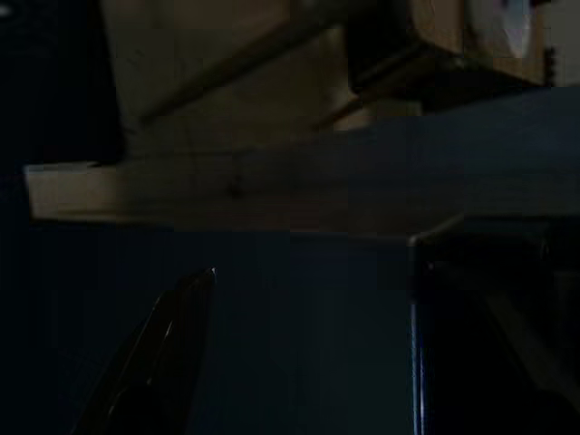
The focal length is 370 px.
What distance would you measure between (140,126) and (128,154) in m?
0.08

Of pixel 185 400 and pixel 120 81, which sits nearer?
pixel 185 400

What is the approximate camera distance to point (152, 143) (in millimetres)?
937

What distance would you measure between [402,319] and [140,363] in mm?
79

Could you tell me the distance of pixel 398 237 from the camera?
0.12 meters

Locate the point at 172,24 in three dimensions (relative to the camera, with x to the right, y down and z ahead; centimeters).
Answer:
(-31.7, -51.2, 96.4)

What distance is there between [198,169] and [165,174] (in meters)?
0.10

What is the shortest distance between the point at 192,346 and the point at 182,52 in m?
1.05

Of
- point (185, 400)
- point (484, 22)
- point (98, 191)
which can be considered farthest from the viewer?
point (98, 191)

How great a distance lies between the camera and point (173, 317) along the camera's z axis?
0.08m

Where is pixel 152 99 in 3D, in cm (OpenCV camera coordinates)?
(-35.8, -30.3, 93.6)

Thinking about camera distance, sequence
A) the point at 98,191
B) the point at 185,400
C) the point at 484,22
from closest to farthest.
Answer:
the point at 185,400, the point at 484,22, the point at 98,191

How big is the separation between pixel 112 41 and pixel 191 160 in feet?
1.12

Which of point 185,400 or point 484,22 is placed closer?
point 185,400

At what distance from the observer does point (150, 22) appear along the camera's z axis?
92.6 centimetres

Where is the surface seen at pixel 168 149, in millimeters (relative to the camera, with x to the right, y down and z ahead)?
(-327, -179, 967)

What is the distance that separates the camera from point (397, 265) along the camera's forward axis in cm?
11.6

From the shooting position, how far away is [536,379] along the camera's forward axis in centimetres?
6.3

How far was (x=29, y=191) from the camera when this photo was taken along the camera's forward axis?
0.75 m

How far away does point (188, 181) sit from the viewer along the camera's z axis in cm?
101.0

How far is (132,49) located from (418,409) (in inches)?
39.99

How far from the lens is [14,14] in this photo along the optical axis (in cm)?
74.4
